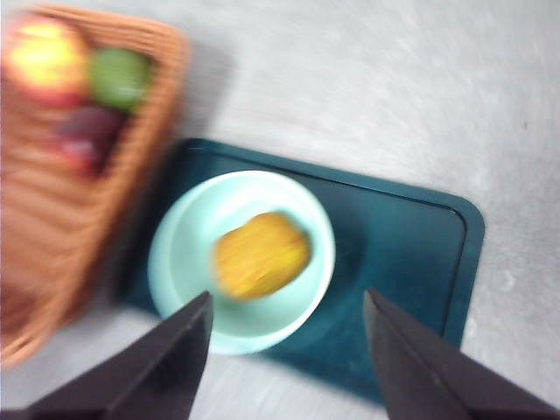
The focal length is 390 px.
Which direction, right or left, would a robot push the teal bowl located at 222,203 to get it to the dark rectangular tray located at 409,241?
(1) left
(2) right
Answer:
(2) right
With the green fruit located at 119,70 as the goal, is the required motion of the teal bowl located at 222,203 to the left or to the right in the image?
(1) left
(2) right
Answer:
(1) left
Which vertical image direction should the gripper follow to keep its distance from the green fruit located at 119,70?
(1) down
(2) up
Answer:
(1) down
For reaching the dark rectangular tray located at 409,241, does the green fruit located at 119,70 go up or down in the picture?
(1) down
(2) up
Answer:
(1) down
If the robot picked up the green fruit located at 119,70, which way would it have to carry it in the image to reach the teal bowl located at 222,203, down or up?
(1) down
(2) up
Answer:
(1) down
